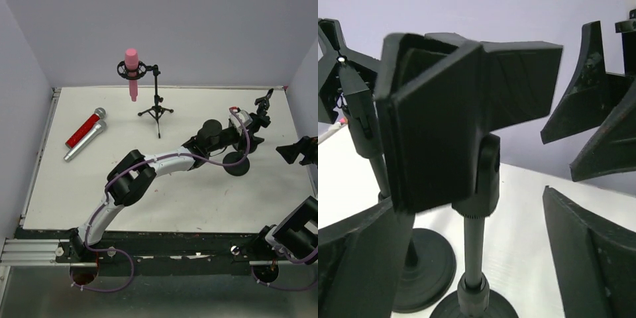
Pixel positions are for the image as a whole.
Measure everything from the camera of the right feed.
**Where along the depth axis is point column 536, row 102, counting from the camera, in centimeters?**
9.0 cm or so.

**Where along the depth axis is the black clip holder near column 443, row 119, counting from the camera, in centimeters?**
6.0 cm or so.

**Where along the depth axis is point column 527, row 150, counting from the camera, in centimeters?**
51.1 cm or so.

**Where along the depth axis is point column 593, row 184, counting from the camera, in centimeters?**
49.6 cm or so.

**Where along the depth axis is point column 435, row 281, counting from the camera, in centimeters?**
31.7 cm or so.

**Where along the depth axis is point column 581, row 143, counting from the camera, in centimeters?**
46.4 cm or so.

